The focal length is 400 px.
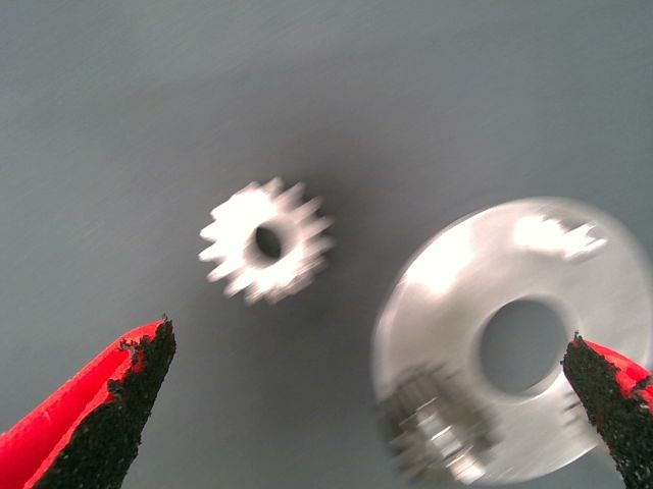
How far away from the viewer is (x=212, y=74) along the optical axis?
0.499 ft

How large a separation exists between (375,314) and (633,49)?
0.539 feet

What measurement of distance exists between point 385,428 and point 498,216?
11.3cm

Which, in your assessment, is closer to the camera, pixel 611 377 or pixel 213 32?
pixel 611 377

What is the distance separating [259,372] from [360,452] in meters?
0.065

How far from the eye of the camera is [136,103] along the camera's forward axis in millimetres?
150

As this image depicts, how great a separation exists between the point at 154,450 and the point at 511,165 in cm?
20.4

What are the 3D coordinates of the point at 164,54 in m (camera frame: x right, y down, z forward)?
(-0.063, -0.073, 0.148)

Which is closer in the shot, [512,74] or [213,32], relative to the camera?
[213,32]

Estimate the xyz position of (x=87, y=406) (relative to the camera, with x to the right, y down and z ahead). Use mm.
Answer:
(-43, 28, 69)

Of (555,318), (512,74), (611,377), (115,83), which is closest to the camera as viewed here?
(611,377)

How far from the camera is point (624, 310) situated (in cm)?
19.6

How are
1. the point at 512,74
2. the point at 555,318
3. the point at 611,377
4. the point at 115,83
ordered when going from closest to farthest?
1. the point at 611,377
2. the point at 115,83
3. the point at 512,74
4. the point at 555,318

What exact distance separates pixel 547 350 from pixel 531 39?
0.144 meters

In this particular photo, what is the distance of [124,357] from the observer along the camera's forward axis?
8.0 centimetres

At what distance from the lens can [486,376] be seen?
192 millimetres

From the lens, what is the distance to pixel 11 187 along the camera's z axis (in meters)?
0.149

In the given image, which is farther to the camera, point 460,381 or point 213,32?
point 460,381

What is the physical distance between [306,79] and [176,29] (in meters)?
0.052

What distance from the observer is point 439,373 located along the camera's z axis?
0.186 metres

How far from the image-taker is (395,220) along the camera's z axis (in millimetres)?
173

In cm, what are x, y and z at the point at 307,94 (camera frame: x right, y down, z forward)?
(-1.0, -6.2, 15.8)

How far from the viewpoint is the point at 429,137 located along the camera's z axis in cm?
16.9
